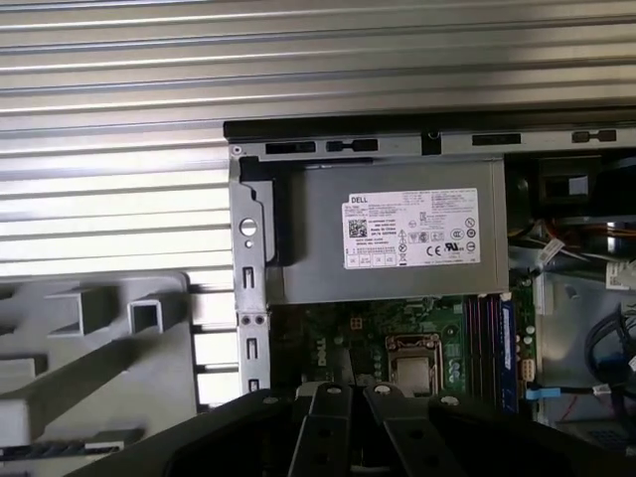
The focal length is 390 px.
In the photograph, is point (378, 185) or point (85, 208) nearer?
point (378, 185)

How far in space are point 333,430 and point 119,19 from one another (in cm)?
42.8

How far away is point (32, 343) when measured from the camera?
374 millimetres

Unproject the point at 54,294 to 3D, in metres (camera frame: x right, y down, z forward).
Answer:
(-0.238, 0.047, 0.350)

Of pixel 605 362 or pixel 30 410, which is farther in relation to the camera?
pixel 605 362

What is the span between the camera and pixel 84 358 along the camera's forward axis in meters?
0.32

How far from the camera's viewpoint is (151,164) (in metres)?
0.38

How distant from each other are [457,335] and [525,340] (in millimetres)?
60

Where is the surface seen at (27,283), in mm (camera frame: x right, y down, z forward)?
(-282, 40, 376)

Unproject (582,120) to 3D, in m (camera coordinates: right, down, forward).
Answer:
(0.145, -0.067, 0.213)

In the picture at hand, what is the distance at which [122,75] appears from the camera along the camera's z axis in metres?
0.38

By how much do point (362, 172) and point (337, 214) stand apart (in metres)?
0.03

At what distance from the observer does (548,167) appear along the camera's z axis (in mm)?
223

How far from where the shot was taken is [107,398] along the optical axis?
14.78 inches

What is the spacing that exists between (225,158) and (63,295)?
0.19m

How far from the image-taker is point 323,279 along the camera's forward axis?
22.3 cm

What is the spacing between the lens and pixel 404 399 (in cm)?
11.5

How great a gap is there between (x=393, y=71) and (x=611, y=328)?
323 millimetres

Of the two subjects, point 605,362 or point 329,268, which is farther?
point 605,362

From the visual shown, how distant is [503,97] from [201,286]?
1.124 feet

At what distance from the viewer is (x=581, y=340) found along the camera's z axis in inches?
15.11
